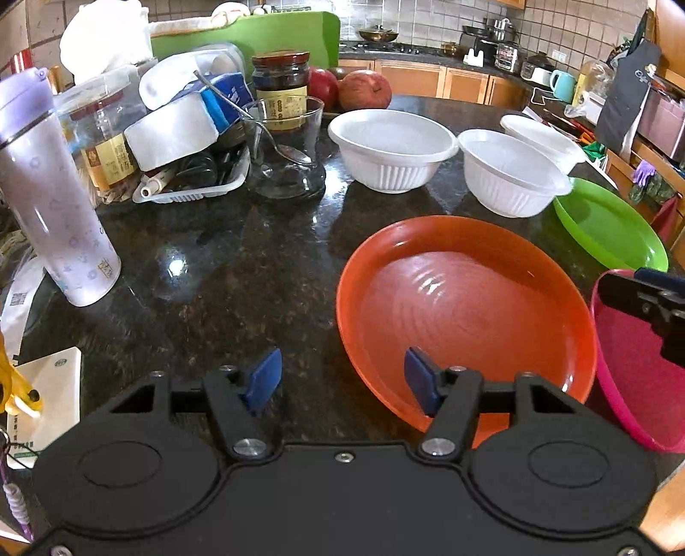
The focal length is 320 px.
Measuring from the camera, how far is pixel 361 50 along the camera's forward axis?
2.045 m

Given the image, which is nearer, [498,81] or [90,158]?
[90,158]

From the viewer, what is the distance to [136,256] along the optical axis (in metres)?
0.250

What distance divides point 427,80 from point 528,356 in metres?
2.653

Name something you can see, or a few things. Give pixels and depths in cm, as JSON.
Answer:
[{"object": "dark speckled stone counter", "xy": [240, 274], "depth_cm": 23.8}]

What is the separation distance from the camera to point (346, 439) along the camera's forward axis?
0.519 ft

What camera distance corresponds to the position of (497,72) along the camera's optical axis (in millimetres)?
2018

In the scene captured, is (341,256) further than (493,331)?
Yes

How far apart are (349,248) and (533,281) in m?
0.157

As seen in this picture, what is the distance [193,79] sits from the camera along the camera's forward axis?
0.980ft

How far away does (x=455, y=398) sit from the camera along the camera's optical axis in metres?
0.079

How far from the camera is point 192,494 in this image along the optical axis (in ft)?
0.139

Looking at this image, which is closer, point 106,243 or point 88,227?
point 88,227

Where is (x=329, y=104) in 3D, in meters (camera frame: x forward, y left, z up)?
(0.445, 0.021, 0.275)

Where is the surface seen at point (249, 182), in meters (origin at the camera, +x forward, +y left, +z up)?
(0.313, 0.098, 0.102)

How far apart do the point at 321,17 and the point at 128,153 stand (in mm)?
423

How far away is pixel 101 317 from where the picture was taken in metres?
0.204

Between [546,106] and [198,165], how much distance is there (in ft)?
7.732
